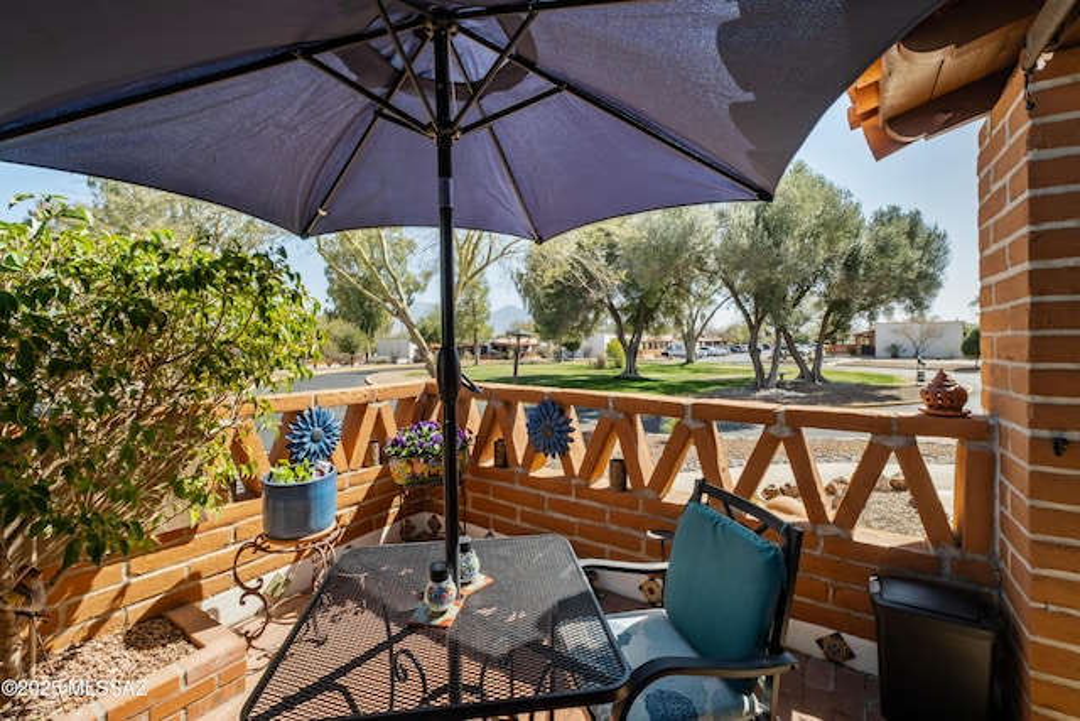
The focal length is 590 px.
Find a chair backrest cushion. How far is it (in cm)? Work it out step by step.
Location: (723, 585)
Edges: (702, 504), (736, 659)
Size in the image = √((736 - 702)² + (659 - 504)²) = 159 px
True size ≈ 42.3 cm
Depth = focal length × true size / size in the image = 590 × 42.3 / 159 = 157.0 cm
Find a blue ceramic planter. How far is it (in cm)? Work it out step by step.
Location: (299, 507)
Edges: (264, 520), (336, 493)
Size in the image = √((336 - 264)² + (520 - 493)²) = 77 px
True size ≈ 30.0 cm
Depth = focal length × true size / size in the image = 590 × 30.0 / 77 = 229.9 cm
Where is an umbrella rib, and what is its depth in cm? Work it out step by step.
Location: (626, 117)
Edges: (458, 29), (768, 195)
Size in the image = √((768 - 458)² + (195 - 29)²) = 352 px
True size ≈ 106.1 cm
Depth = focal length × true size / size in the image = 590 × 106.1 / 352 = 177.8 cm
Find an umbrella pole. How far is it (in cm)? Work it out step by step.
Location: (446, 298)
Edges: (441, 24), (456, 581)
Size in the image = √((456 - 441)² + (581 - 24)²) = 557 px
True size ≈ 146.8 cm
Depth = focal length × true size / size in the image = 590 × 146.8 / 557 = 155.5 cm
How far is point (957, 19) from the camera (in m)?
1.44
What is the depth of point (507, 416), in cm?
307.9
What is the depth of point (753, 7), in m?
1.32
